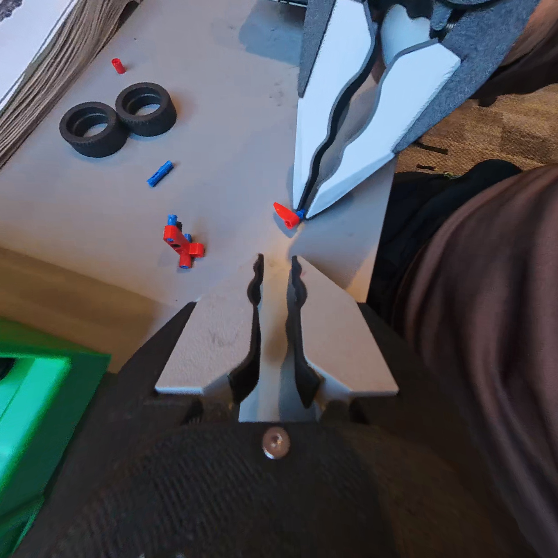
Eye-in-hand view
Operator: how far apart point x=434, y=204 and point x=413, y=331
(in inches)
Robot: 5.7 inches
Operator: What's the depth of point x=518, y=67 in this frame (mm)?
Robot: 172 millimeters
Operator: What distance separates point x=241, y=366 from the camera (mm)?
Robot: 70 millimeters
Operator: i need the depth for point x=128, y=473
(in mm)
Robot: 45 millimeters
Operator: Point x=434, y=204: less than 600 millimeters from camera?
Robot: yes
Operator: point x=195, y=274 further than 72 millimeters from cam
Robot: yes
